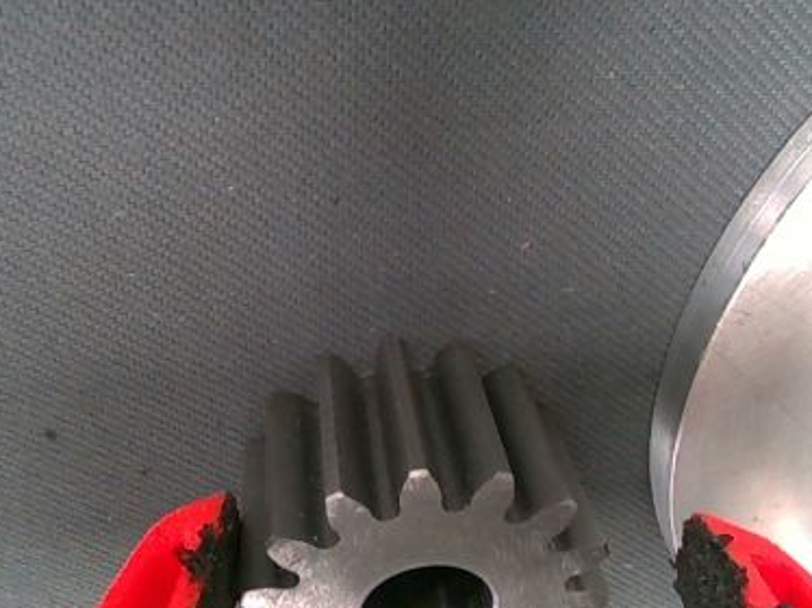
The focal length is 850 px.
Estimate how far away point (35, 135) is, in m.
0.085
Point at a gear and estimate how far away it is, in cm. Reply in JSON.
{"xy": [424, 548], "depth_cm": 8.8}
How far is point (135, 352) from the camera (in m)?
0.100
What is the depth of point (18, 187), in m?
0.088
